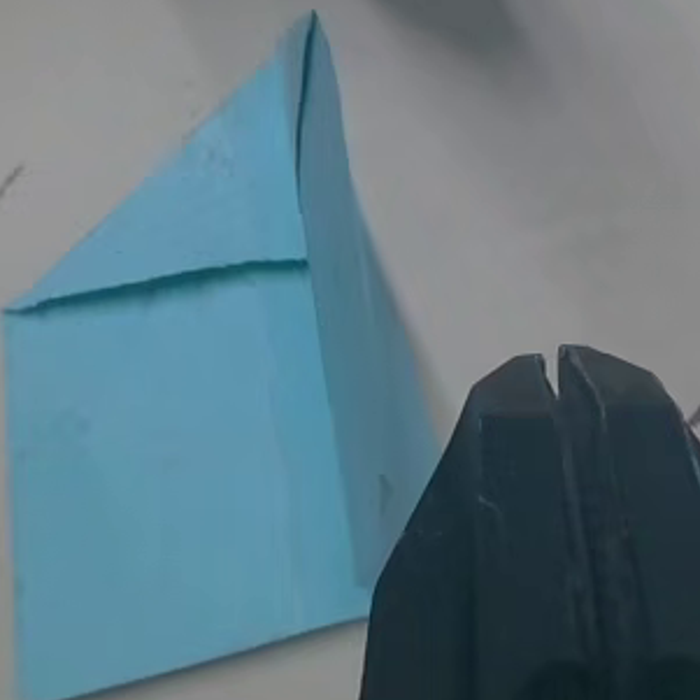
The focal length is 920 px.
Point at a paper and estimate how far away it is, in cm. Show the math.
Location: (224, 450)
Endpoints: (8, 408), (393, 302)
Size in the image = √((393 − 8)² + (408 − 302)²) = 399 px
Real size ≈ 7.1 cm
Distance from the camera = focal length × real size ÷ size in the image = 920 × 7.1 ÷ 399 = 16.4 cm
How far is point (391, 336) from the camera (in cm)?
17.5
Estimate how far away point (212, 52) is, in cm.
20.9
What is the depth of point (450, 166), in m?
0.200
